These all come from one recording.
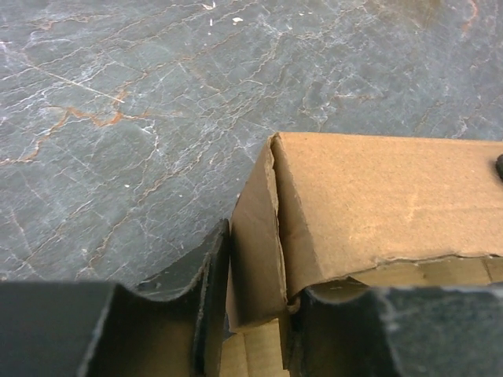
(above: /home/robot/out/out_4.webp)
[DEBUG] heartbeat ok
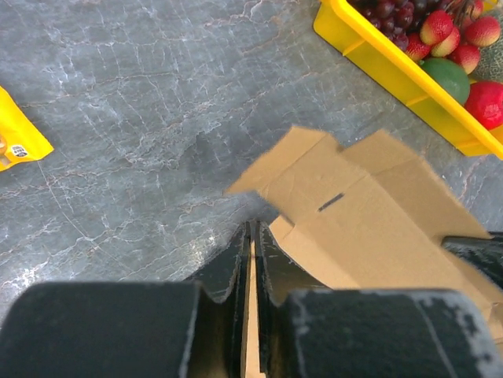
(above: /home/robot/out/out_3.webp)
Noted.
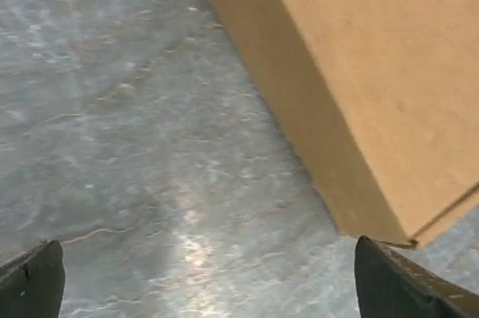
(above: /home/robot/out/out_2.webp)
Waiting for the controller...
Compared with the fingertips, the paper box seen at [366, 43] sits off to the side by 6.3 centimetres to the right.
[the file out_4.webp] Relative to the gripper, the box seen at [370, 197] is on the right.
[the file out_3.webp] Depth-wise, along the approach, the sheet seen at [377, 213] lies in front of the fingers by 7.8 centimetres.
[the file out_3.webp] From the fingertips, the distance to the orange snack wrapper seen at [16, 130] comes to 19.0 centimetres.
